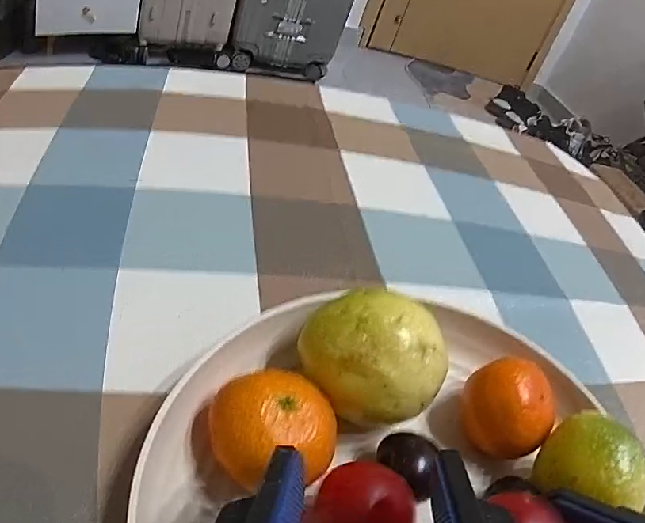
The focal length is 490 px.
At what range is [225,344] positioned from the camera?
18.1 centimetres

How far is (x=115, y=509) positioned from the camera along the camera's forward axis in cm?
15.0

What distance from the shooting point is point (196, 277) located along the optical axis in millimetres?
245

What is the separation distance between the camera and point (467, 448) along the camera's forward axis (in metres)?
0.200

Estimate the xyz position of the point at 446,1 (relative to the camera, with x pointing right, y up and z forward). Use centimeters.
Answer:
(56.6, 131.0, 211.0)

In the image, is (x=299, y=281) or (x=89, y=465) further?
(x=299, y=281)

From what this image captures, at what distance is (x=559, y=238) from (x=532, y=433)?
0.820 feet

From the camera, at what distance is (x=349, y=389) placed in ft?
0.559

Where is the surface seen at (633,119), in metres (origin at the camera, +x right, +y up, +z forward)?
(1.383, 0.712, 1.839)

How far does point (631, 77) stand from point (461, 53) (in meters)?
0.878

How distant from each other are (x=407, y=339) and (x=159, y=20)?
5.902 feet

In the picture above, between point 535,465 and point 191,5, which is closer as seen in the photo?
point 535,465

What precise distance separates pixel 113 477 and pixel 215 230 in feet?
0.499

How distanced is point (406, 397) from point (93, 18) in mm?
1881

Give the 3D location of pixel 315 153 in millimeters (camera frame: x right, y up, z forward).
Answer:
(-6, 83, 367)

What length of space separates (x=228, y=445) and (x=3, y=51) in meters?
2.107

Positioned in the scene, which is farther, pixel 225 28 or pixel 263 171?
pixel 225 28

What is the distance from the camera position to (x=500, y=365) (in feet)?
0.648

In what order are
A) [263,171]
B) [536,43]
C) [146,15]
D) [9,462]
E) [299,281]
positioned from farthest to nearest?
[536,43] → [146,15] → [263,171] → [299,281] → [9,462]

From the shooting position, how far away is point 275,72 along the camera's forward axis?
1.746 m

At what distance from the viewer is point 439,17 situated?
2.172m

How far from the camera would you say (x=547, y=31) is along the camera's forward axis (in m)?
2.230

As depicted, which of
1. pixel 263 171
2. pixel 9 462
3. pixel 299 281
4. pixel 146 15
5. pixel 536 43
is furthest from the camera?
pixel 536 43
